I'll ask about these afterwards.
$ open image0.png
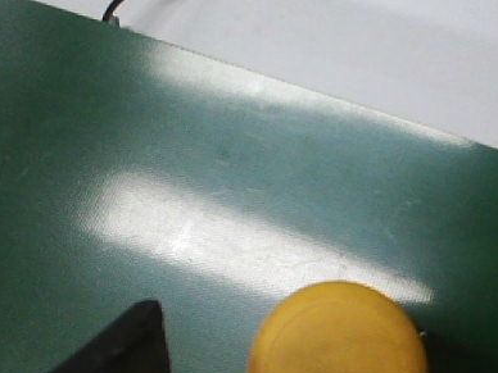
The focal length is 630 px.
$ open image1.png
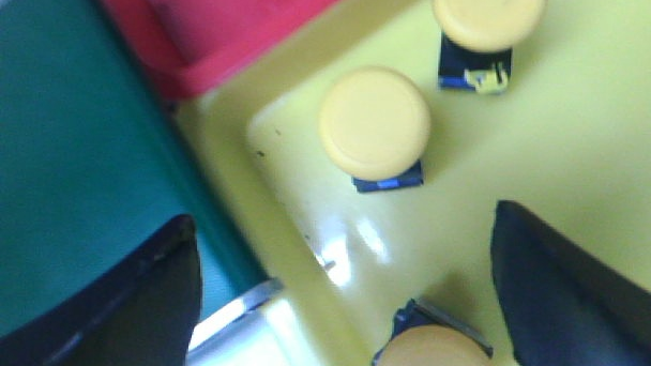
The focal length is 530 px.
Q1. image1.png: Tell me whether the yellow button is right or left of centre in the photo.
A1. Right

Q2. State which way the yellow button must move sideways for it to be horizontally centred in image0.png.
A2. Left

